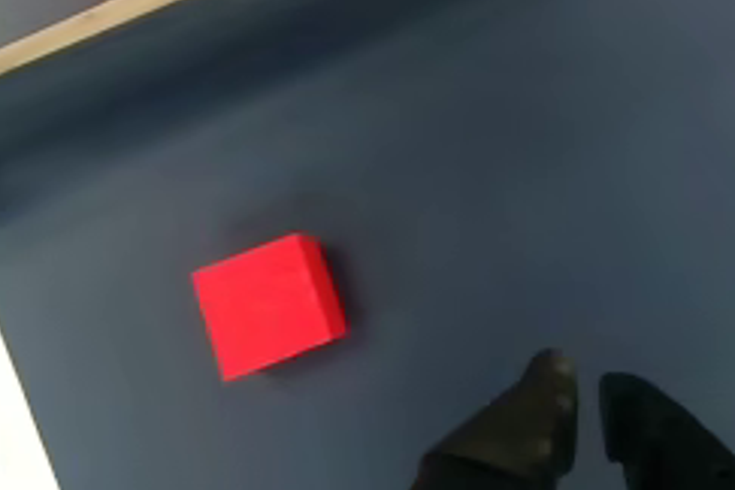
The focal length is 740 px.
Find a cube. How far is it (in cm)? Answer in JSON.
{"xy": [270, 310], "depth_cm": 19.6}
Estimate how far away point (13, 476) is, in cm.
21.5
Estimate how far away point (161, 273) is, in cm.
22.5
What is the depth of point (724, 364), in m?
0.225
